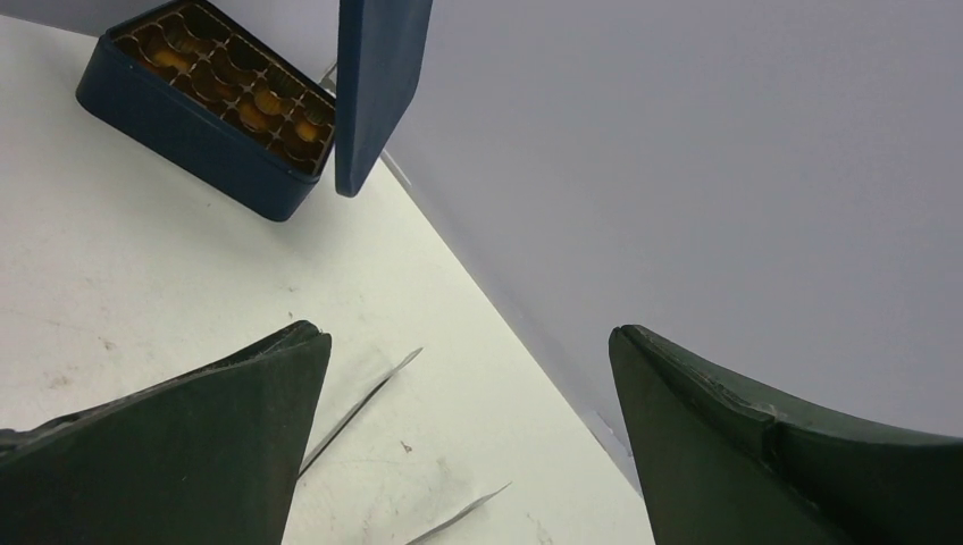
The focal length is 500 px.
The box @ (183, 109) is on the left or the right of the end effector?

left

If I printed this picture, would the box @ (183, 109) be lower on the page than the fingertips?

no

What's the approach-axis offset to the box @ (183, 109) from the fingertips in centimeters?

25.6 centimeters

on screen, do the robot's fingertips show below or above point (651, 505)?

above

